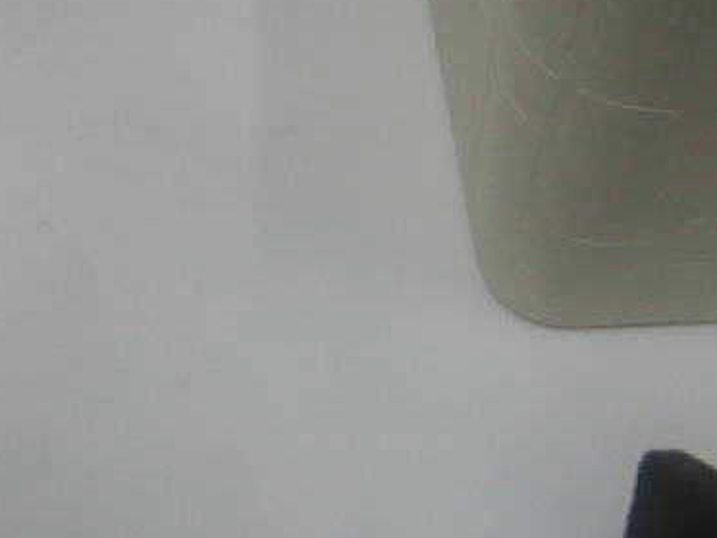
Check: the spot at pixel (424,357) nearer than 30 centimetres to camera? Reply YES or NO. NO
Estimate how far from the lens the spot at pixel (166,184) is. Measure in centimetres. approx. 42.2 centimetres
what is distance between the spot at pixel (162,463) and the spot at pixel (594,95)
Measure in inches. approx. 7.7 inches
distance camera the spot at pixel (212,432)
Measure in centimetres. approx. 35.7 centimetres
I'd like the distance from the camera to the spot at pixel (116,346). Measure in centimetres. approx. 37.5 centimetres
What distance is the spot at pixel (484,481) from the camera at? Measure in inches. approx. 13.9 inches
